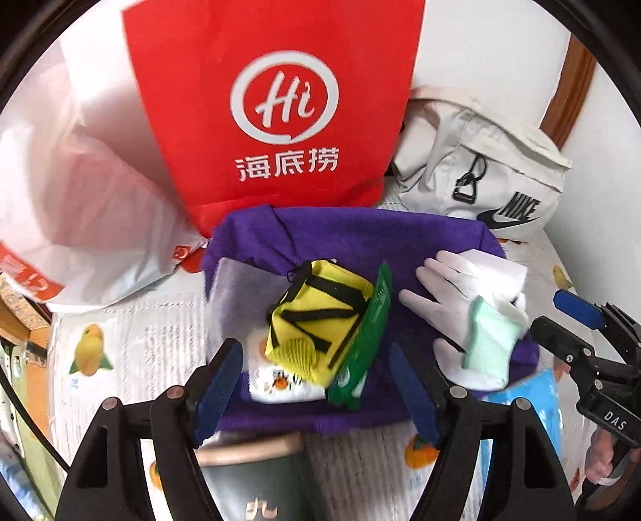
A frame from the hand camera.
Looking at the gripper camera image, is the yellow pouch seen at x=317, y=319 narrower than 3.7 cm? nope
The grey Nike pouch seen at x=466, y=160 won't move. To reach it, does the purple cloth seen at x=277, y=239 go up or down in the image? up
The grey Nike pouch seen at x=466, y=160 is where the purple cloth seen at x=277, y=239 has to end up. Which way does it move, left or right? right
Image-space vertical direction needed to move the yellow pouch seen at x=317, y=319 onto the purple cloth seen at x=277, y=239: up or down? up
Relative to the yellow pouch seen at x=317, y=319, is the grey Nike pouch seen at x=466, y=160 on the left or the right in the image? right
